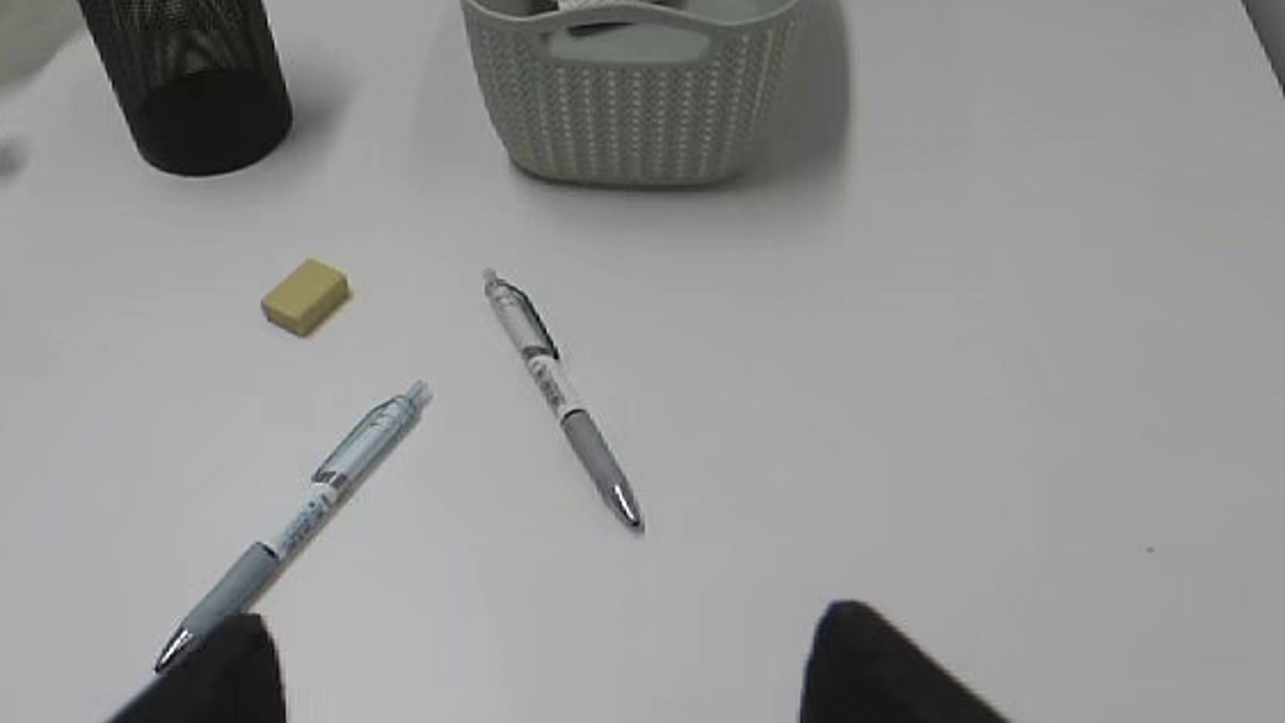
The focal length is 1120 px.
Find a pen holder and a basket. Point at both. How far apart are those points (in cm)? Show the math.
Pen holder: at (179, 24), depth ≈ 48.4 cm
Basket: at (607, 94), depth ≈ 46.7 cm
Difference across the image ≈ 18.6 cm
Depth difference = 48.4 - 46.7 = 1.7 cm
Total distance = sqrt(difference across the image^2 + depth difference^2) = sqrt(18.6^2 + 1.7^2) = 18.7 cm
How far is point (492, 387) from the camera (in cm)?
44.8
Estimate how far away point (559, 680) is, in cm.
36.9
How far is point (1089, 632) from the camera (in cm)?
37.1
